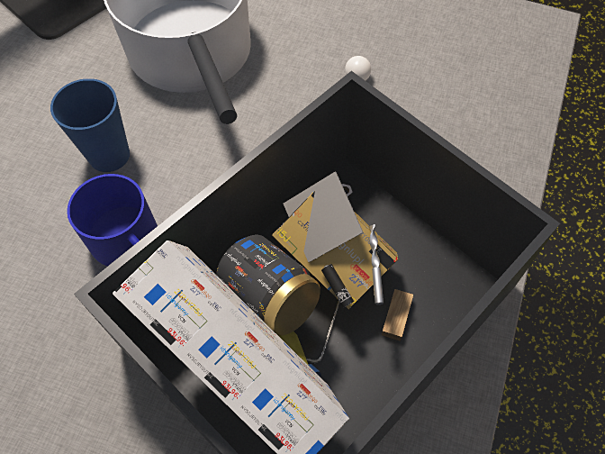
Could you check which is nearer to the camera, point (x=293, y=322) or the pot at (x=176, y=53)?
Point (x=293, y=322).

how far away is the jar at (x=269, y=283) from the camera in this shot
65.5 centimeters.

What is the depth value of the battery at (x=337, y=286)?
71.3 centimeters.

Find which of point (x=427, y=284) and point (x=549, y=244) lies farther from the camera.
Point (x=549, y=244).

